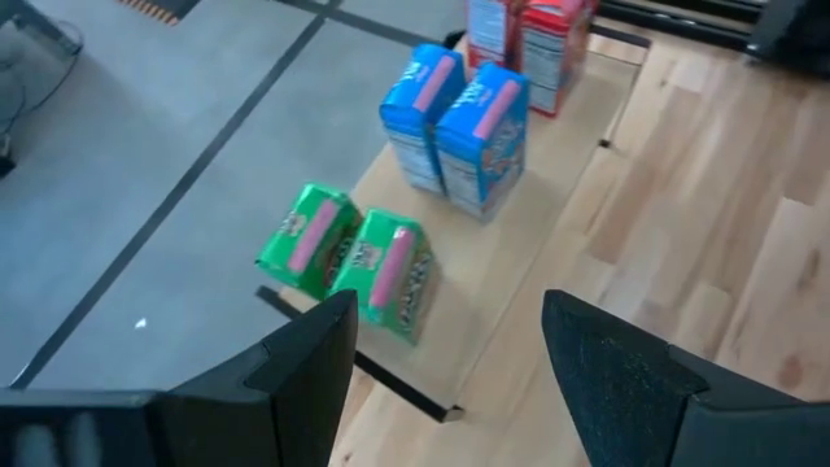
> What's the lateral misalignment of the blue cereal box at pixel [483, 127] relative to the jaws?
Right: 1.4 in
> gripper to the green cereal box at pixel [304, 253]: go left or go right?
Left
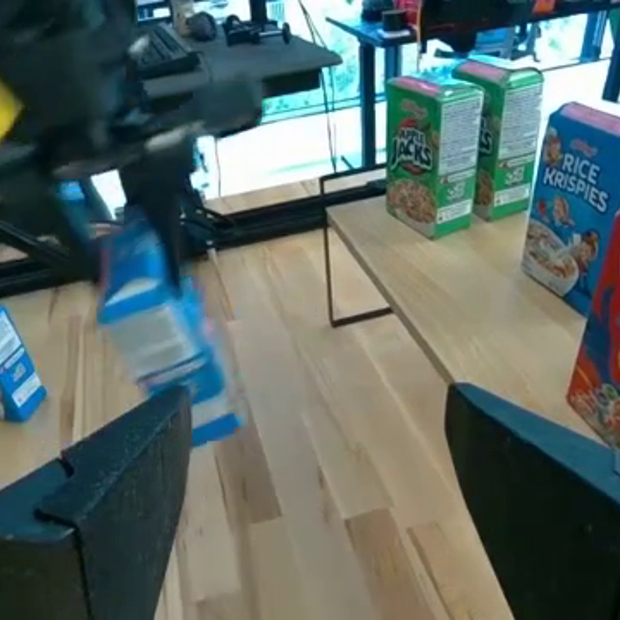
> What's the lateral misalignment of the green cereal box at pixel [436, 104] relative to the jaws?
Right: 4.4 in
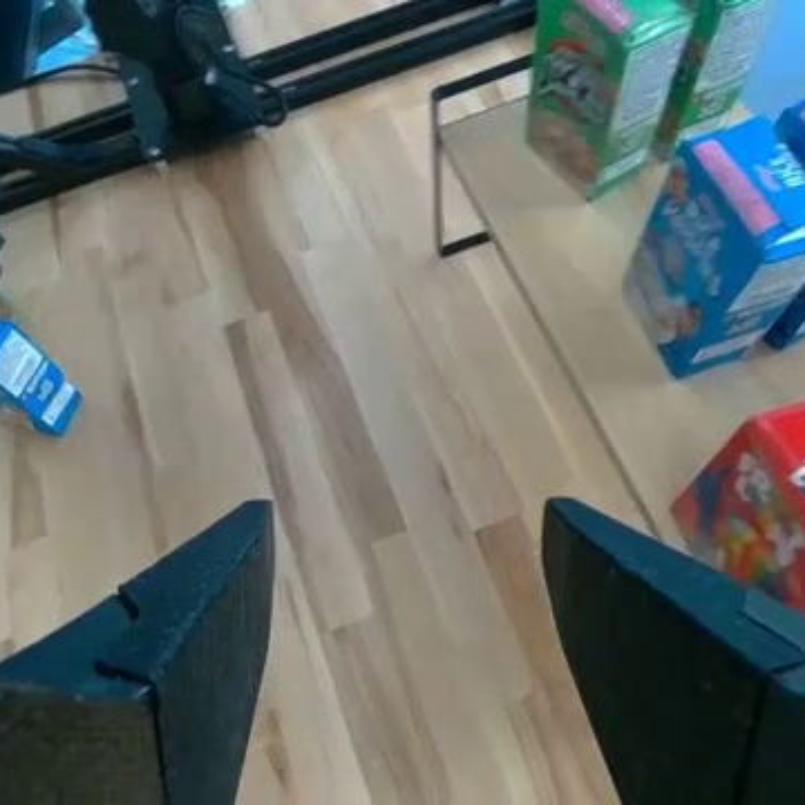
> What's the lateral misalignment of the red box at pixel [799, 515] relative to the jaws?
Right: 6.1 in
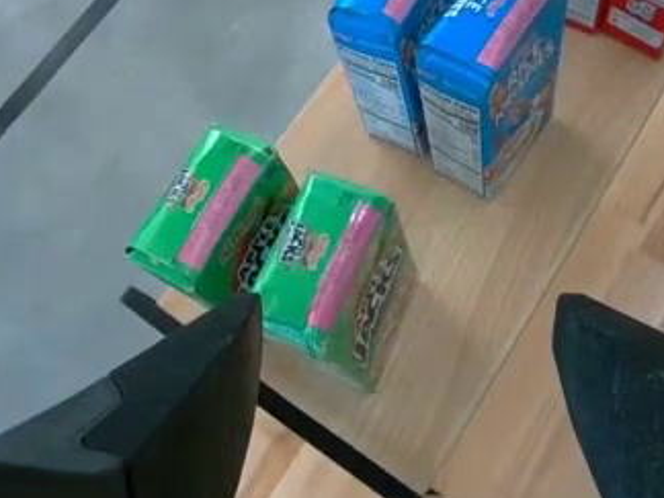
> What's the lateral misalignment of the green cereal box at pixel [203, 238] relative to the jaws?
Left: 3.0 in
